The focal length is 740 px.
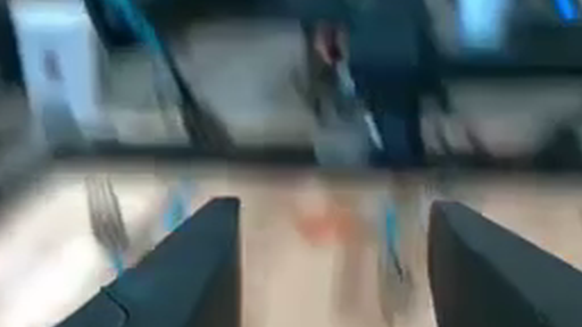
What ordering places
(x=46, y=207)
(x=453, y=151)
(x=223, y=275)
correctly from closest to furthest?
(x=223, y=275), (x=46, y=207), (x=453, y=151)

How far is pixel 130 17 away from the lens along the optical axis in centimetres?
32.8

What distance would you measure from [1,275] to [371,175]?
0.367 meters

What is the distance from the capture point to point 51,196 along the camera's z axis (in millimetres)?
710

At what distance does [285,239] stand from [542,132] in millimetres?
300

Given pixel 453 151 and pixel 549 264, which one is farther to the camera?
pixel 453 151

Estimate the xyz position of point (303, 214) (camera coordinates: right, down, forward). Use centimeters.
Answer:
(1.0, 4.5, 66.5)

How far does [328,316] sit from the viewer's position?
50.2 cm

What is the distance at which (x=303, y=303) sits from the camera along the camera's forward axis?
518 mm

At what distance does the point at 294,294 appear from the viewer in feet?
1.746

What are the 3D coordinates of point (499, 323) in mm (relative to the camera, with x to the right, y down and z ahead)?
(23, 18, 84)

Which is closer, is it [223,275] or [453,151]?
[223,275]

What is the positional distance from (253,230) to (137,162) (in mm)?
218

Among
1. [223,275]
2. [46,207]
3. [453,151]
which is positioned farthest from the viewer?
[453,151]

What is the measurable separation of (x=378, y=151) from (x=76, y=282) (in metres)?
0.346

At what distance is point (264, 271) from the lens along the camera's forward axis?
0.567 meters

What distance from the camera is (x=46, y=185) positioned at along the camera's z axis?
28.99 inches

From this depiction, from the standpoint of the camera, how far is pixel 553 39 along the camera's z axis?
111.1cm

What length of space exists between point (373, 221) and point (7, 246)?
1.011 ft

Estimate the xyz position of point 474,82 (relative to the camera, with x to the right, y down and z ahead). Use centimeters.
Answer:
(27.7, -12.4, 112.2)

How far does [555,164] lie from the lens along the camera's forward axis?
744 mm
